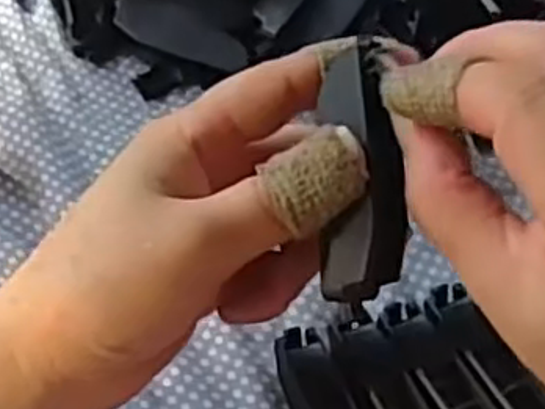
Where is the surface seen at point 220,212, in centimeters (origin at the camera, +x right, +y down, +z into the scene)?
(-1.3, 0.2, 24.9)

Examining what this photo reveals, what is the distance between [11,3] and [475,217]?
0.856 feet

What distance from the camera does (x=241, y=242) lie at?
0.251 metres

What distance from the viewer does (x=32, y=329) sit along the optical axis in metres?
0.245

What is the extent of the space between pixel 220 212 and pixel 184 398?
104mm

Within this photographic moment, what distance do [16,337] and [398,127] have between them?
0.115 metres

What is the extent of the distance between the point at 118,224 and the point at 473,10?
0.713 ft

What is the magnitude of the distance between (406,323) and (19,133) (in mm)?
169

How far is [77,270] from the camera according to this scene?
0.245 m

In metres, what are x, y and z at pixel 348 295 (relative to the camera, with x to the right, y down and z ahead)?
(0.021, 0.025, 0.269)

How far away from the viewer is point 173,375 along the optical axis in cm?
33.3

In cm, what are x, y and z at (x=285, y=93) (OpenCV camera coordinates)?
(0.4, -3.1, 27.6)

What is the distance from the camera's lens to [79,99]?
40.0 cm

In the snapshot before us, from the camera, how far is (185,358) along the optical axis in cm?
33.7

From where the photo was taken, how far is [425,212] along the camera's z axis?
0.838 ft

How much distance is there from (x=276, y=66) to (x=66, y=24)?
171 millimetres

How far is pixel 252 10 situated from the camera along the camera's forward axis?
398 millimetres

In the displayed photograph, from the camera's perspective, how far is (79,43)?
0.414 meters
